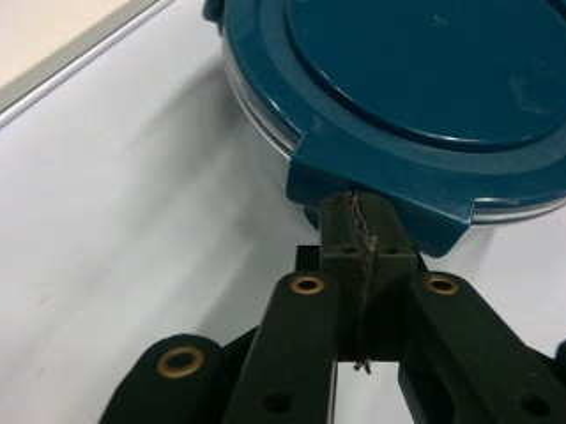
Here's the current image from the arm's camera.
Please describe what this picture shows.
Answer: The picture shows a dark gripper with brass-coloured fittings positioned at the edge of a container with a round blue lid, which rests on a white surface.
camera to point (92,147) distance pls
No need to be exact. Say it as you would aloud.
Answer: One hundred eighty millimetres.
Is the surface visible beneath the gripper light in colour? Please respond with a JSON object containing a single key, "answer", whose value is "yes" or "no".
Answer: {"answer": "yes"}
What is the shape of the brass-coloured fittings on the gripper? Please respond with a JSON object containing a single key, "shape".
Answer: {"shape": "ring"}
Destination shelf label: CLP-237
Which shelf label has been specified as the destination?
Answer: The specified destination shelf label is CLP-237.
